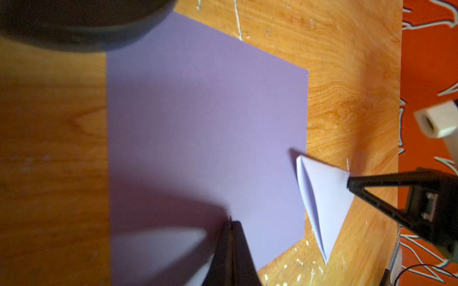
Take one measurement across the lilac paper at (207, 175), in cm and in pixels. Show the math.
True span ≈ 12.0 cm
Opposite edges: (206, 26), (209, 259)
Apparent span = √((209 - 206)² + (259 - 26)²) = 233 px
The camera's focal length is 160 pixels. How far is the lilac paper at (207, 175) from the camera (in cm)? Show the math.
Depth = focal length × true span / apparent span = 160 × 12.0 / 233 = 8.2 cm
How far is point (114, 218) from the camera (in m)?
0.064
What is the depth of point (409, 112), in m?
0.482
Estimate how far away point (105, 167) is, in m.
0.061
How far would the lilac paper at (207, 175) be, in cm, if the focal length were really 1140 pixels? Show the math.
Depth = focal length × true span / apparent span = 1140 × 12.0 / 233 = 58.7 cm
